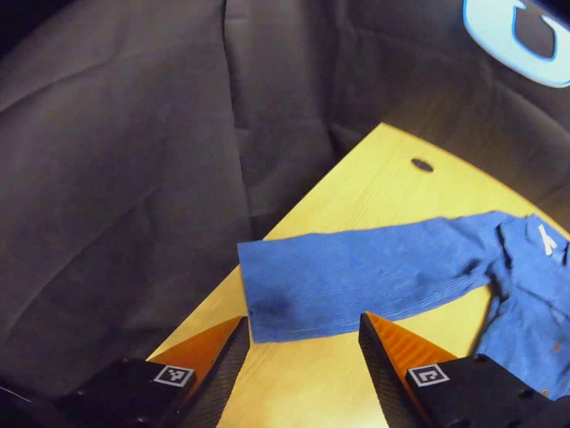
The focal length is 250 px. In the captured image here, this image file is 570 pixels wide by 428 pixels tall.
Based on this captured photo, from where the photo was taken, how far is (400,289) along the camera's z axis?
0.284 metres

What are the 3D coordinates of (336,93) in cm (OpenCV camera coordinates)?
(11.6, -32.7, 51.3)

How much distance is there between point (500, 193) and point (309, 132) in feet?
1.699

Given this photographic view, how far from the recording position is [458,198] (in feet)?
1.380

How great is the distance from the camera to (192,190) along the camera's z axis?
1.689 feet

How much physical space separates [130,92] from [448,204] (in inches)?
25.03

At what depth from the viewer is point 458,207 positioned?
1.336 ft

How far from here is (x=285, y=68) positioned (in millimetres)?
456

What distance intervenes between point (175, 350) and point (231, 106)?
19.63 inches

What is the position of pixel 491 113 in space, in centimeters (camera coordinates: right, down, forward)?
(41.5, -25.3, 33.4)

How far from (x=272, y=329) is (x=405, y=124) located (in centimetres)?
54.4

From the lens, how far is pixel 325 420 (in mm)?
166

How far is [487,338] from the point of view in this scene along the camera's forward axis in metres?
0.211

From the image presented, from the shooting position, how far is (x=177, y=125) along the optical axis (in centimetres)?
41.4

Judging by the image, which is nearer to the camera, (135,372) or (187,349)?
(135,372)

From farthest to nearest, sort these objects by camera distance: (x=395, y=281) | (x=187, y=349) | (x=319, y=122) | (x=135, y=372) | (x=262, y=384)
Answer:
(x=319, y=122) > (x=395, y=281) > (x=262, y=384) > (x=187, y=349) > (x=135, y=372)

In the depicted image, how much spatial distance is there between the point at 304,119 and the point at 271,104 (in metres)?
0.102

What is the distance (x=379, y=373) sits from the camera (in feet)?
0.274

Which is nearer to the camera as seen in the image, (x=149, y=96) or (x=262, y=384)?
(x=262, y=384)

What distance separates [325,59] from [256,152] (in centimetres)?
30.1

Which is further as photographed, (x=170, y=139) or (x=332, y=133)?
(x=332, y=133)

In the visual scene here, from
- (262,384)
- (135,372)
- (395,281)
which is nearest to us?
(135,372)

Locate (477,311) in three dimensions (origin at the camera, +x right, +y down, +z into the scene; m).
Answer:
(0.278, 0.155, 0.247)
